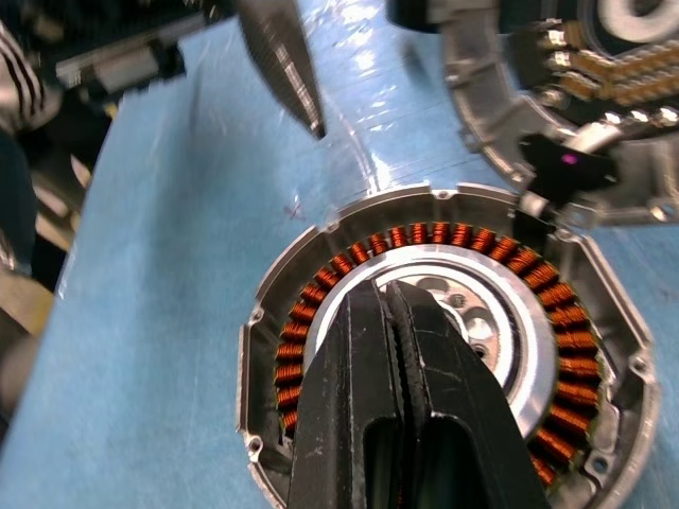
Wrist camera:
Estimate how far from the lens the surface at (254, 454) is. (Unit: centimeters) about 9.7 cm
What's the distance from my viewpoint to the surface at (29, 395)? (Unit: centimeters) about 16.2 cm
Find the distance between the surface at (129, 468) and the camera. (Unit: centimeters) about 13.0 cm
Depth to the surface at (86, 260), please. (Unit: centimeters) about 19.4 cm
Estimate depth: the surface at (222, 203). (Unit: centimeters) about 18.3 cm
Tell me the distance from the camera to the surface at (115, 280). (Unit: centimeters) about 17.9 cm
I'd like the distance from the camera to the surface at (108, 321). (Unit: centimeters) about 16.7 cm
